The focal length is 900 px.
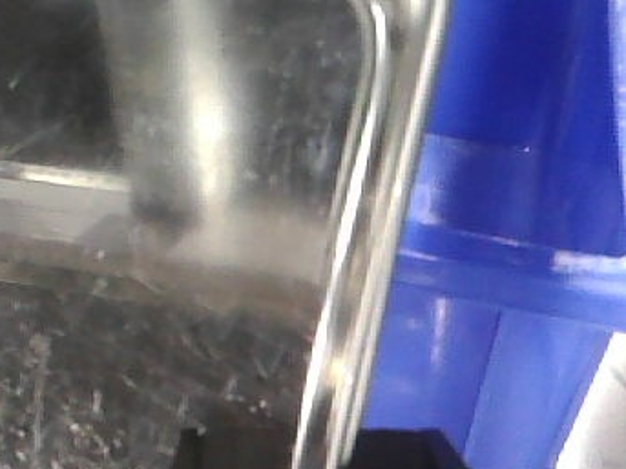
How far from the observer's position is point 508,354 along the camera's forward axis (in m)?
0.302

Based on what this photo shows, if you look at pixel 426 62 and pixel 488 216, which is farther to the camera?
pixel 488 216

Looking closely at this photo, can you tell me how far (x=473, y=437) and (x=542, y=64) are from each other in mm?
335

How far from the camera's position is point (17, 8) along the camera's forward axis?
0.208 m

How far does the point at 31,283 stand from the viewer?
0.195 metres

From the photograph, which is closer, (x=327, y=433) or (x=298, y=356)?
(x=327, y=433)

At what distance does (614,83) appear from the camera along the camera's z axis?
35.5cm

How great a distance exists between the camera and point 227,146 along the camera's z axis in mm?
190

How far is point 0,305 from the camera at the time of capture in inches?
7.58

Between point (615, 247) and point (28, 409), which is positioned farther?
point (615, 247)

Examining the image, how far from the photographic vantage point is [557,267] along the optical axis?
262 millimetres

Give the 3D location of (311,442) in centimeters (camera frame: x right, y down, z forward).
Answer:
(0.0, 2.5, 10.9)

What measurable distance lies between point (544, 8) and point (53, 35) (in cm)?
43.1

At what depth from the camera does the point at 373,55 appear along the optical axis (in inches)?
7.52

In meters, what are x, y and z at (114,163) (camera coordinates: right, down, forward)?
(-0.044, -0.016, 0.200)

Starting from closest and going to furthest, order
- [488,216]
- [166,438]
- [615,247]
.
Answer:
[166,438], [615,247], [488,216]

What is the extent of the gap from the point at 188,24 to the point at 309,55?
0.027 metres

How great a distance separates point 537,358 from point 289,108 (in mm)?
150

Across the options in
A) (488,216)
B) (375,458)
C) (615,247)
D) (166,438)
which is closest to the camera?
(375,458)

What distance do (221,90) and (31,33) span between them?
0.049 metres

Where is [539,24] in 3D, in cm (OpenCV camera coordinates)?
(14.4, -13.4, 58.2)

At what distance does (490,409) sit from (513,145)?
1.146ft

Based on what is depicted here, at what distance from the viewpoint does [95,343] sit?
0.185 meters
